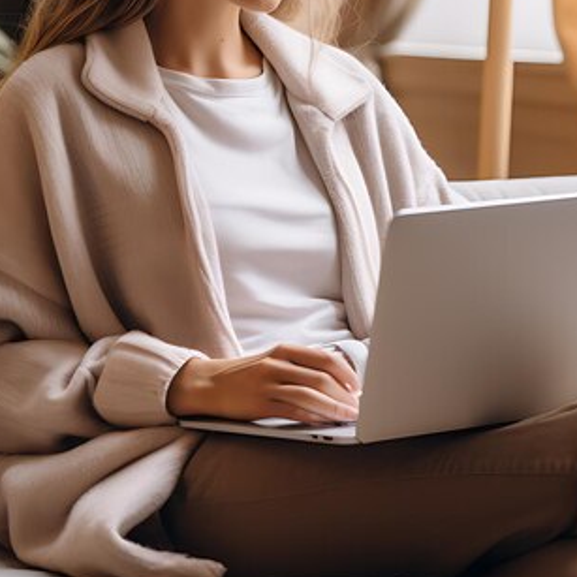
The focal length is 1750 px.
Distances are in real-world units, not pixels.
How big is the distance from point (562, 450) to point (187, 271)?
45 cm

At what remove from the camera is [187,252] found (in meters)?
1.81

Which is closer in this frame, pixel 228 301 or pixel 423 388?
pixel 423 388

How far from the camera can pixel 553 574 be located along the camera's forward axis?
1.58m

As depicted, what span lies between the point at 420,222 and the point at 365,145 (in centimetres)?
57

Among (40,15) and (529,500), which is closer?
(529,500)

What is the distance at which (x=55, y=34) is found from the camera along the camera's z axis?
1962mm

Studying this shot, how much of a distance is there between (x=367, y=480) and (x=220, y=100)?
0.53 metres

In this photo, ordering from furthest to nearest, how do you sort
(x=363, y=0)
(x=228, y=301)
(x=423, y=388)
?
(x=363, y=0) > (x=228, y=301) > (x=423, y=388)

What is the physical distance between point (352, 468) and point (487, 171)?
166cm

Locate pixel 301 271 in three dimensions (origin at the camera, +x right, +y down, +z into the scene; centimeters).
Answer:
(1, -2, 192)

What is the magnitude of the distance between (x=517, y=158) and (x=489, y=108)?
0.56 m

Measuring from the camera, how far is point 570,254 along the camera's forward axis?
5.20 ft

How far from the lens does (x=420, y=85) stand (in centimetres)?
406

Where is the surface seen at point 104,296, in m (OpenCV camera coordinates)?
(-0.19, 0.01, 1.82)

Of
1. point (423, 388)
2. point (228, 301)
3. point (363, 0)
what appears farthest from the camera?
point (363, 0)

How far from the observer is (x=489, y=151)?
3.22 meters

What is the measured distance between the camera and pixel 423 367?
60.5 inches

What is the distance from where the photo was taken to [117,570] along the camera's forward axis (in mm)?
1624

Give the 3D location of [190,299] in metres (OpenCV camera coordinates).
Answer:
(-0.10, 0.01, 1.81)

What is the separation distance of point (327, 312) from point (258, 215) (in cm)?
13

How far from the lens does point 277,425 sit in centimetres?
164

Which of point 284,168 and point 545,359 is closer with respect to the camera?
point 545,359
